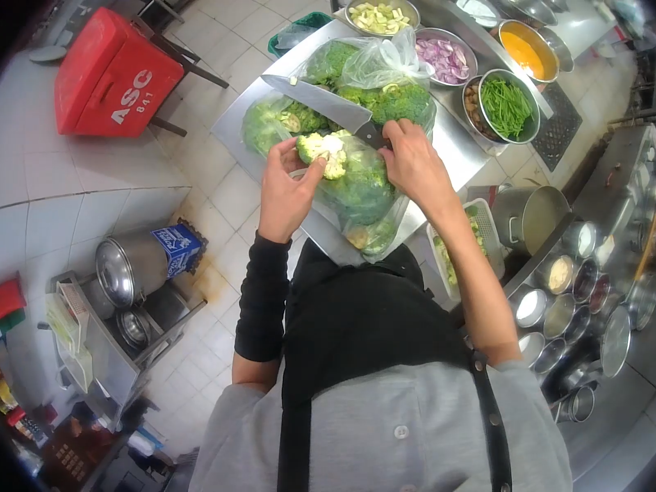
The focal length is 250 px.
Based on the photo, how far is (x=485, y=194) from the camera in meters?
1.122

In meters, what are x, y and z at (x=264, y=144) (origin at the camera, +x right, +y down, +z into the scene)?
(-0.123, -0.191, 0.441)

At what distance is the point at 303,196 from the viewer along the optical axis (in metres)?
0.303

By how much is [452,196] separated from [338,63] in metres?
0.311

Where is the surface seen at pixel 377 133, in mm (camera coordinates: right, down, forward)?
(81, -191, 391)

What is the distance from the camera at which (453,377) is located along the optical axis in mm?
212

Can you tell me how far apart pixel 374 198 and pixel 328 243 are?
228mm

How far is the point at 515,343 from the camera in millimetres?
293

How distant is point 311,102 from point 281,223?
0.268 meters

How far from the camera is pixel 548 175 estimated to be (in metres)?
1.285

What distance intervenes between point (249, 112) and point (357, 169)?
0.247 metres

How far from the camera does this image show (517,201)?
0.783 m

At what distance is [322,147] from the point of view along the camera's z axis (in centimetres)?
33.5

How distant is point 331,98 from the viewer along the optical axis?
40.6cm

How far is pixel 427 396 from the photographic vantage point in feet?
0.621

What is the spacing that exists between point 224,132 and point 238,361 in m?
0.561

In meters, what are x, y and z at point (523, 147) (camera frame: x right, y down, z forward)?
(1.357, -0.714, 1.276)

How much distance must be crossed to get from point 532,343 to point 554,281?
0.237 meters
